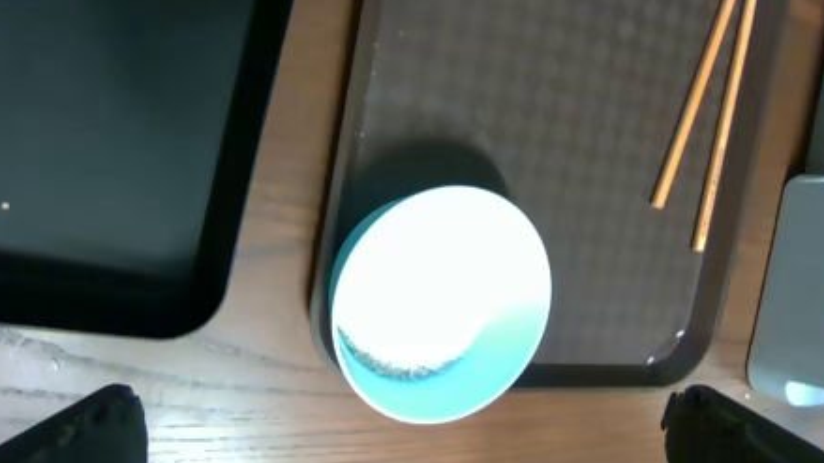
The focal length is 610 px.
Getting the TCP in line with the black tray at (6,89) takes 165 millimeters left and 4 millimeters up.
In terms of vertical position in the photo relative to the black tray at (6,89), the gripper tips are further down.
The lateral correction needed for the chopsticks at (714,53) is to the right.
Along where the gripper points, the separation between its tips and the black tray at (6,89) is 176 millimeters.
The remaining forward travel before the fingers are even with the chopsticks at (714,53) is 339 millimeters.
